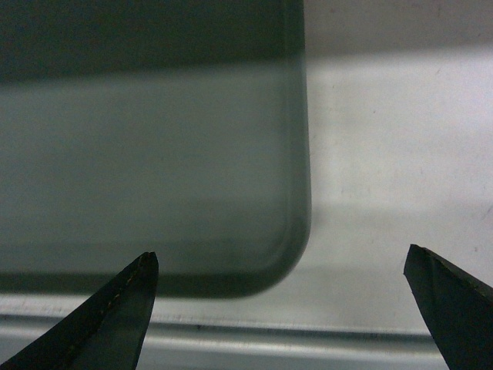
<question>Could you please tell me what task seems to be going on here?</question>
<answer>The robot seems to be hovering over a flat surface, but the exact task isn't clear.</answer>
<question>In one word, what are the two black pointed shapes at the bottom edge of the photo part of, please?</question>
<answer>Gripper</answer>
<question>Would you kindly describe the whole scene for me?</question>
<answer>A flat, dark grey-green shape with a rounded corner fills much of the left side, against a pale, slightly shiny surface. A ridge or edge runs across the lower part of the view, and two black fingertips reach in from the bottom. The picture is rather blurry.</answer>
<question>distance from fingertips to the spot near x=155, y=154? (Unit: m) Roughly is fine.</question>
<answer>0.10 m</answer>
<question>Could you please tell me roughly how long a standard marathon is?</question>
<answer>About 42 kilometres</answer>
